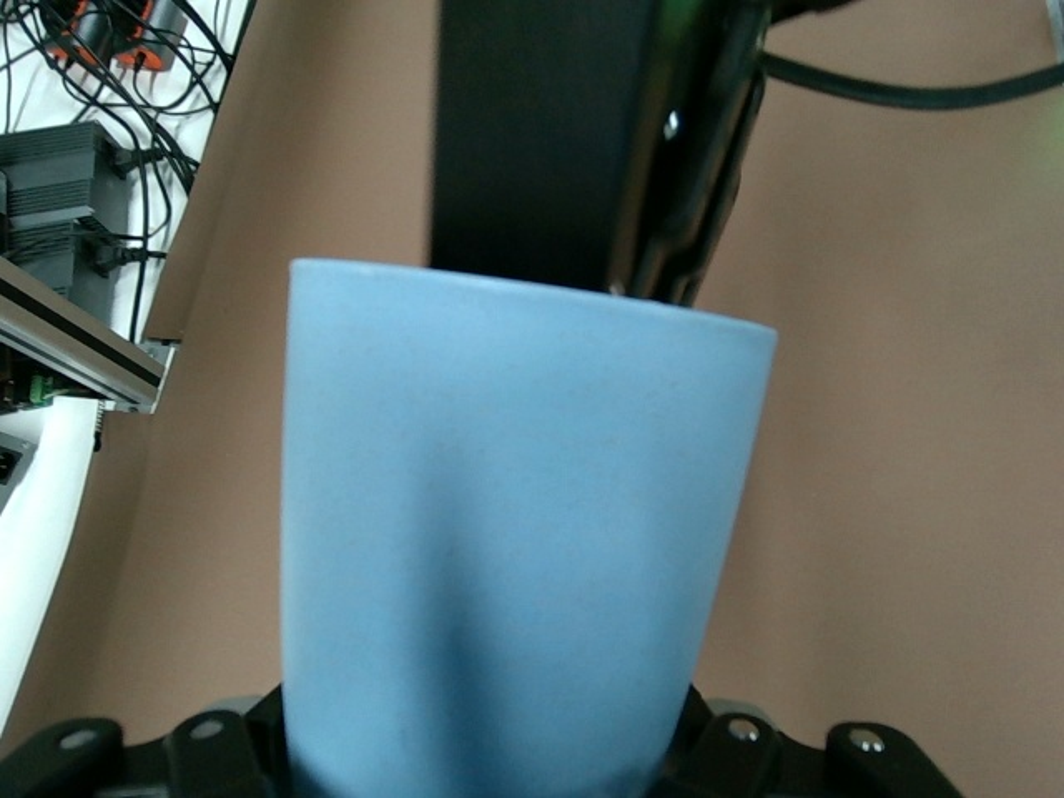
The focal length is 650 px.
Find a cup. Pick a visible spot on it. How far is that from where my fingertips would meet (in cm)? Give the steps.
Where the fingertips would meet: at (496, 649), depth ≈ 16.4 cm
Cup: at (519, 456), depth ≈ 7.3 cm
Ahead = object depth - fingertip depth = 7.3 - 16.4 = -9.1 cm
Right of the fingertips ≈ 0.8 cm
Down from the fingertips ≈ -5.7 cm
Total distance = √(ahead² + right² + down²) = √((-9.1)² + 0.8² + (-5.7)²) = 10.8 cm
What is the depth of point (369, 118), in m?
0.717
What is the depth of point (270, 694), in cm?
12.2
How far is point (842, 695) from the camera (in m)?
0.497
